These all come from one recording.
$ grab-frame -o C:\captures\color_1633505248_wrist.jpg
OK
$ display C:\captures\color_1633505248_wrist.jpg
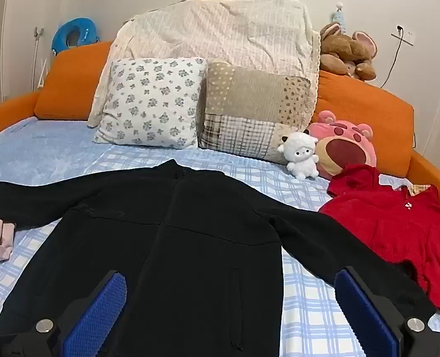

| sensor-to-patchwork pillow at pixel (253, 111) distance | 934 mm |
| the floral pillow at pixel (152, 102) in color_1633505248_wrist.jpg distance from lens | 934 mm |
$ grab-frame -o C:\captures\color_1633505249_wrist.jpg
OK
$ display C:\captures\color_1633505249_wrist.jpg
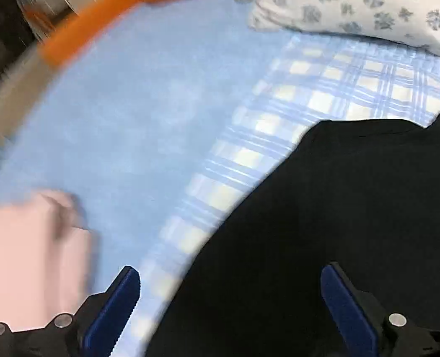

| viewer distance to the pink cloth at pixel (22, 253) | 287 mm |
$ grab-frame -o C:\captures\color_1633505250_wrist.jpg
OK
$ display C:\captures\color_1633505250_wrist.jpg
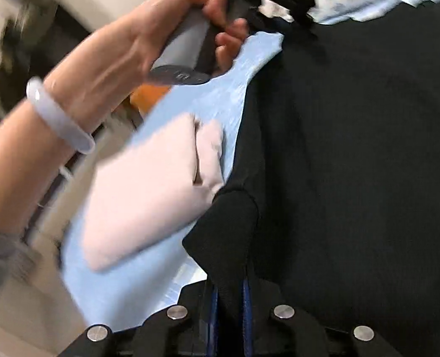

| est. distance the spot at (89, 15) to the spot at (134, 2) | 297 mm |
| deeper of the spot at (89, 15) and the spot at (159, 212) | the spot at (89, 15) |
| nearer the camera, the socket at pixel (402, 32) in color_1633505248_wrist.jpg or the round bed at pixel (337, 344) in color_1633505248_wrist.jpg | the round bed |
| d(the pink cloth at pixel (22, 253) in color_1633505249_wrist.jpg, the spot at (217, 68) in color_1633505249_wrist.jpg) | 446 mm |
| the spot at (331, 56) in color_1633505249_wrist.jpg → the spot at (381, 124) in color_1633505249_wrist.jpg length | 172 mm |
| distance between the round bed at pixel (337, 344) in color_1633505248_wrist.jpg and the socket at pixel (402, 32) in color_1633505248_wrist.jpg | 1557 mm |
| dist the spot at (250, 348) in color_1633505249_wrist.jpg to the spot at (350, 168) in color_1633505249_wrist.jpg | 201 mm |
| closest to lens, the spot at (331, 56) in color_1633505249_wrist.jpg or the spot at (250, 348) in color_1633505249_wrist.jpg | the spot at (250, 348) in color_1633505249_wrist.jpg |
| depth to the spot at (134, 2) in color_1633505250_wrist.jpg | 1261 mm |
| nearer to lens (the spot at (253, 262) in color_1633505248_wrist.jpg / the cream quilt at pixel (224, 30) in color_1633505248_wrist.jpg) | the spot at (253, 262) in color_1633505248_wrist.jpg |
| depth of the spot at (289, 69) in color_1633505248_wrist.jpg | 1039 mm |
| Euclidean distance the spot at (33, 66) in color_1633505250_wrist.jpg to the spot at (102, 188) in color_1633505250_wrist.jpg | 2601 mm |
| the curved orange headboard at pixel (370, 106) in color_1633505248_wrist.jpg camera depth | 999 mm |
